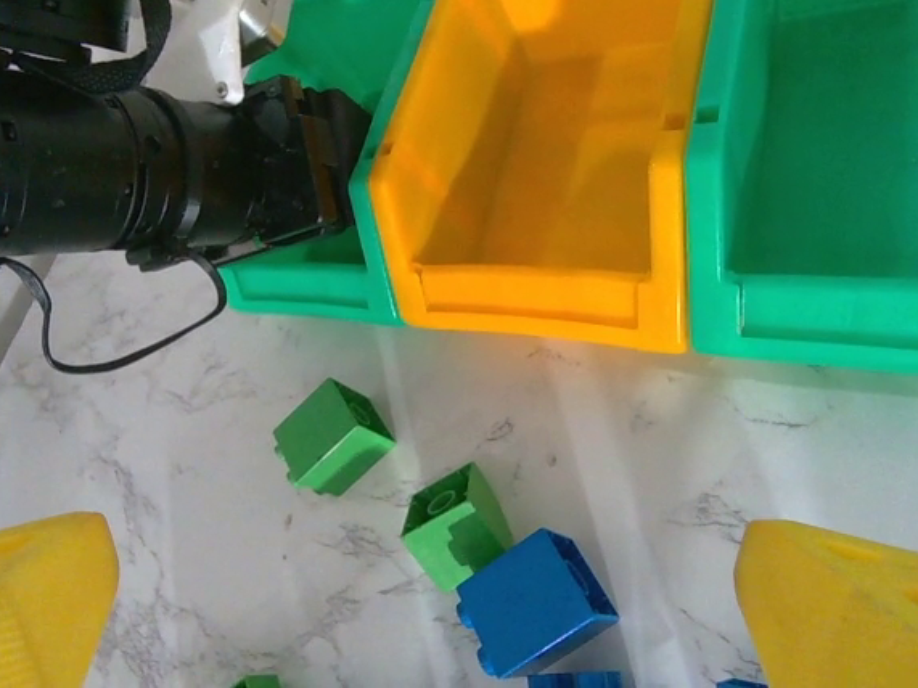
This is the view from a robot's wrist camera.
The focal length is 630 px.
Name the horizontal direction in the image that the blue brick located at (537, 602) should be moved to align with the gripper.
Left
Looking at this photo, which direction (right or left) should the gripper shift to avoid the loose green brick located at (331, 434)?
Right
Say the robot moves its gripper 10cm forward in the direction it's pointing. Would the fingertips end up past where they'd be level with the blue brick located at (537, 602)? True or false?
True
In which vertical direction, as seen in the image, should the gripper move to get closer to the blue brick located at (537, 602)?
Down
